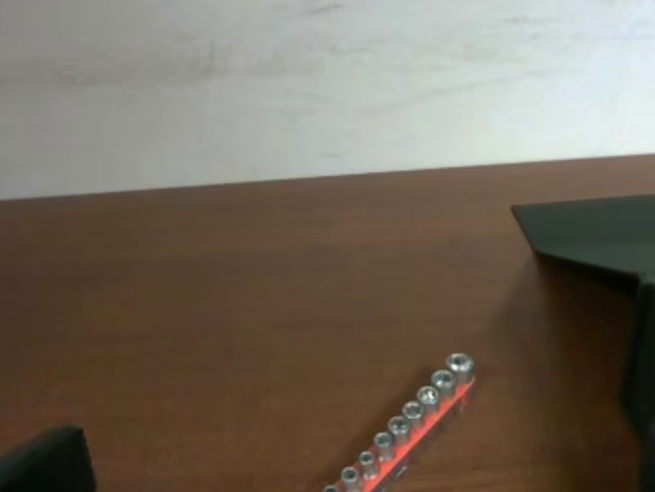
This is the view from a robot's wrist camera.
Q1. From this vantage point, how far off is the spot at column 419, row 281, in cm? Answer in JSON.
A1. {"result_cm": 44.5}

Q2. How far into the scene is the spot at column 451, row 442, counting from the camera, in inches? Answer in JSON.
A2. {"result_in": 12.1}

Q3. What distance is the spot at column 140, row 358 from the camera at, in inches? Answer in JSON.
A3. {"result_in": 15.9}

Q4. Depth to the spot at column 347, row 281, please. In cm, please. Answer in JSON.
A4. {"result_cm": 45.6}

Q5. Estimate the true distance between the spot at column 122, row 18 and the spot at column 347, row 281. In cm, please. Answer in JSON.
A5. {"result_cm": 33.8}

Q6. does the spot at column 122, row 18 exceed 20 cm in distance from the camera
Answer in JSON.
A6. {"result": true}

